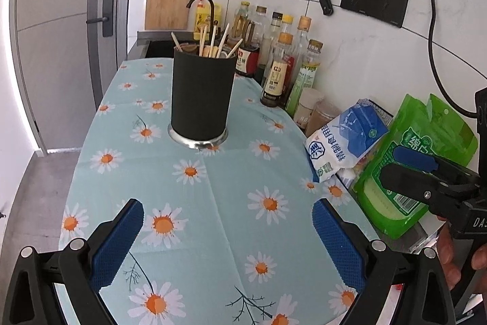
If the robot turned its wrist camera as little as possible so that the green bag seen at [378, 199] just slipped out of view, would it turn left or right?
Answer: left
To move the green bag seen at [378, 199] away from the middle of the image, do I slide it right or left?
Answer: right
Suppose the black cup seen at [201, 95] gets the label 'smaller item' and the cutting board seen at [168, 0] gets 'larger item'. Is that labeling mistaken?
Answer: no
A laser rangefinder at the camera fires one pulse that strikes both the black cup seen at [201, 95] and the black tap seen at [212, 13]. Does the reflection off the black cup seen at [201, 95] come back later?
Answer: no
